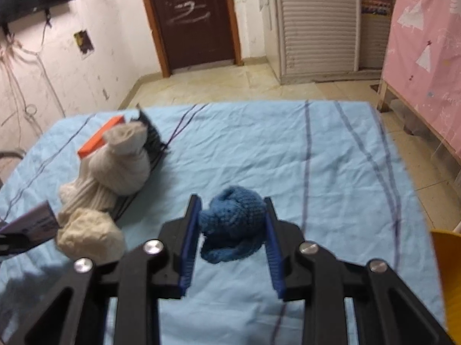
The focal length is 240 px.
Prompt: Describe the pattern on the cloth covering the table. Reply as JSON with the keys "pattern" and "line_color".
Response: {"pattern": "thin lines", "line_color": "dark purple"}

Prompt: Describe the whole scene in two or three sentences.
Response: A room with a tiled floor and pale walls is seen from behind a black gripper, which is at a blue knitted item over a cloth-covered table. Pale cloth-like bundles and an orange item sit at the left of the table. In the background are a dark brown door, a light-colored slatted cabinet and a pink patterned cloth on the right.

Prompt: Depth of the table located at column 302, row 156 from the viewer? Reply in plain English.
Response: It's 0.235 m away.

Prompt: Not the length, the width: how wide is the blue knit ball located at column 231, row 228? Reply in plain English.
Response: Looks like 0.031 m.

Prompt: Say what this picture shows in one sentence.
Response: A black two-fingered gripper is at a dark blue knitted item above a table covered with a light blue cloth, with a few other objects at the left side of the table.

